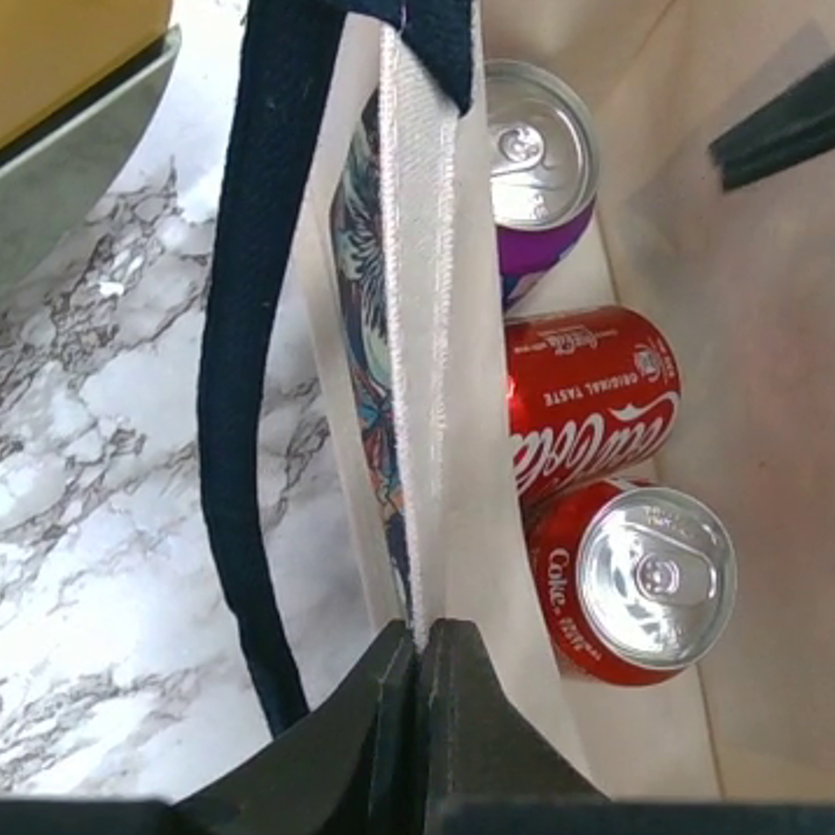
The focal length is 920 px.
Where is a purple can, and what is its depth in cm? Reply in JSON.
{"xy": [532, 166], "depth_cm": 27.1}
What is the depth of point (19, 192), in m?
0.26
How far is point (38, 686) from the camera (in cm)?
31.9
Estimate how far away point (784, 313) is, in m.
0.31
